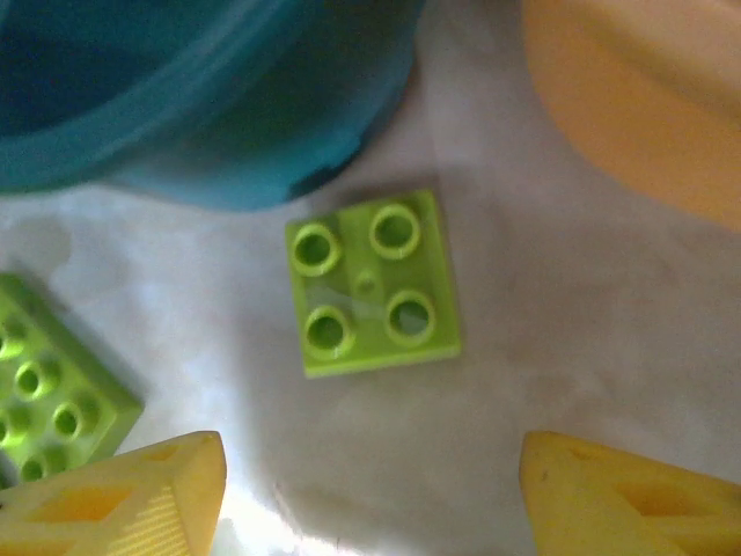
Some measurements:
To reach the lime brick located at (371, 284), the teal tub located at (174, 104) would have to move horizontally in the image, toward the right.
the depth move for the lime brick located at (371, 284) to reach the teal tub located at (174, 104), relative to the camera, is closer
